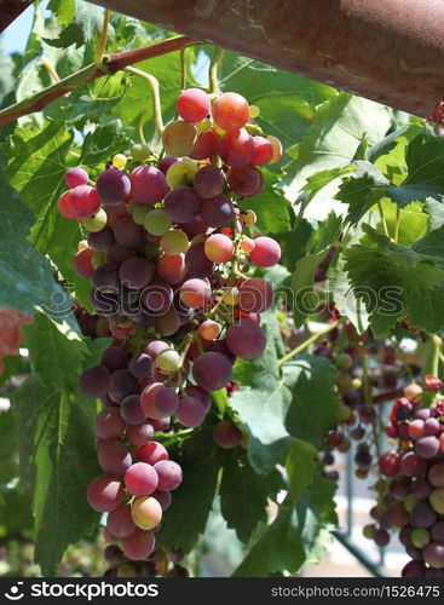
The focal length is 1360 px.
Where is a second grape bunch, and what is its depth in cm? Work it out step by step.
Location: (171, 295)
Edges: (127, 557), (203, 92)
Span in pixels = √((203 − 127)² + (557 − 92)²) = 471 px
True span ≈ 22.3 cm
Distance = focal length × true span / span in pixels = 1360 × 22.3 / 471 = 64.4 cm
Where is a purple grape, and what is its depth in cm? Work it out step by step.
Location: (212, 370)
Edges: (192, 366), (231, 375)
Span in pixels = √((231 − 192)² + (375 − 366)²) = 40 px
True span ≈ 1.9 cm
Distance = focal length × true span / span in pixels = 1360 × 1.9 / 40 = 64.6 cm
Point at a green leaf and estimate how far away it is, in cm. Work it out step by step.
Location: (55, 466)
Edges: (50, 389), (52, 575)
Span in pixels = √((52 − 50)² + (575 − 389)²) = 186 px
True span ≈ 11.3 cm
Distance = focal length × true span / span in pixels = 1360 × 11.3 / 186 = 82.6 cm
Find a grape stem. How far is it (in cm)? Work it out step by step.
Location: (155, 102)
Edges: (144, 71), (159, 139)
Span in pixels = √((159 − 144)² + (139 − 71)²) = 70 px
True span ≈ 3.6 cm
Distance = focal length × true span / span in pixels = 1360 × 3.6 / 70 = 69.9 cm
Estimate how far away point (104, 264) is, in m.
0.647
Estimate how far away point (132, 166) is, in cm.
66.0
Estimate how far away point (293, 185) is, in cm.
77.3
